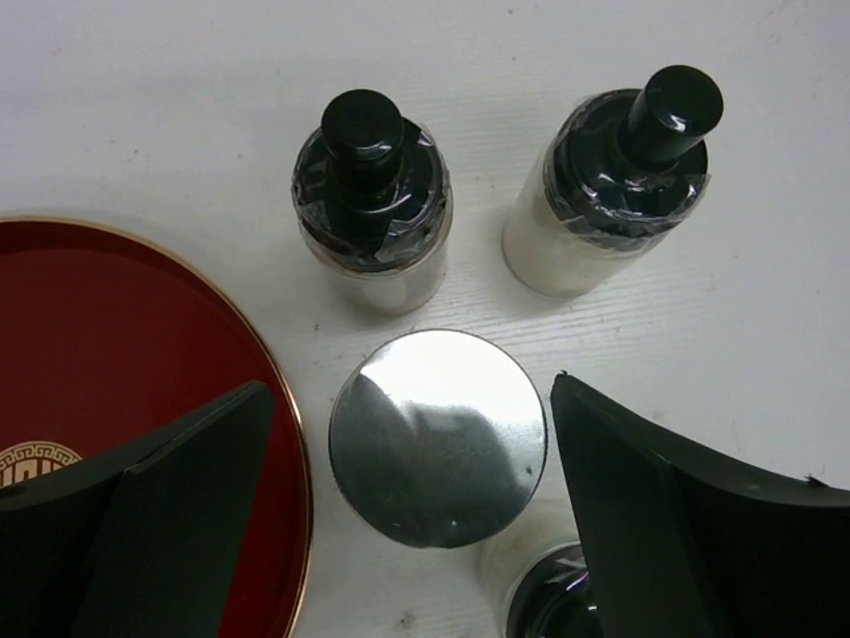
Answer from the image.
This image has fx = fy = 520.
Question: Please report the distance between the fingertips and the round red tray at (x=120, y=339).
1) 0.210 m 2) 0.129 m
Answer: 1)

Question: How far am I from the small black-capped condiment bottle at (x=369, y=178), measured at the fingertips?
1) 0.121 m 2) 0.069 m
Answer: 2)

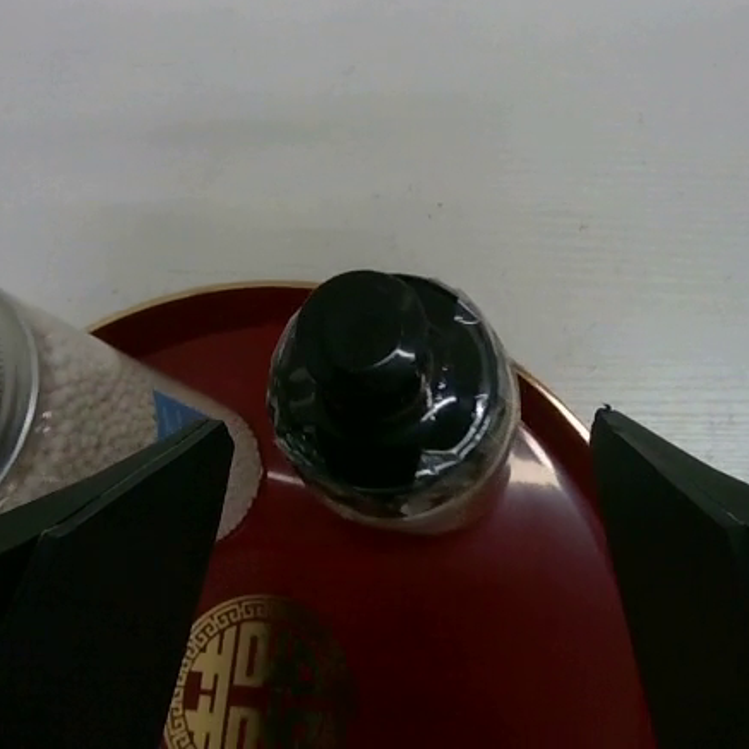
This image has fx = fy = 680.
Question: Please report the distance between the fingertips and the small black-capped condiment bottle at (x=391, y=381).
1) 0.024 m 2) 0.013 m 3) 0.046 m 4) 0.007 m
Answer: 1)

Question: How far am I from the round red tray at (x=343, y=633), measured at the fingertips?
1) 0.225 m 2) 0.130 m 3) 0.675 m 4) 0.390 m
Answer: 2)

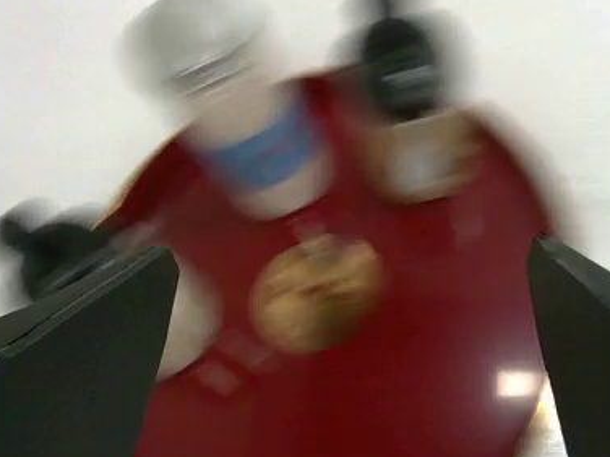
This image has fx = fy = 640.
Question: Please report the distance between the fingertips and the round red tray at (x=352, y=451).
1) 0.049 m 2) 0.023 m 3) 0.103 m 4) 0.220 m
Answer: 4)

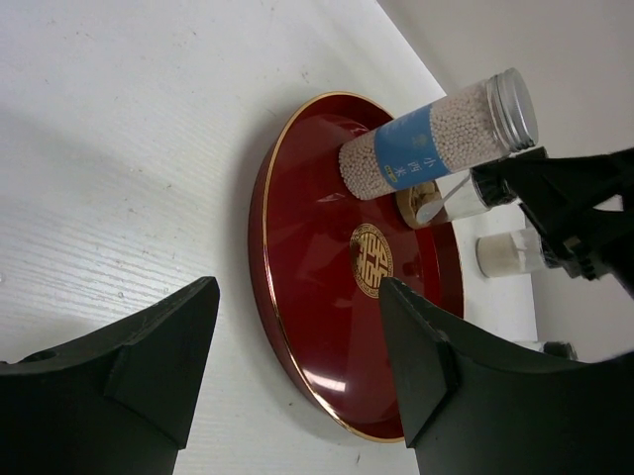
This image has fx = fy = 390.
Question: Please report the distance between the fingertips and the round red tray at (x=324, y=246).
1) 0.165 m 2) 0.255 m
Answer: 1)

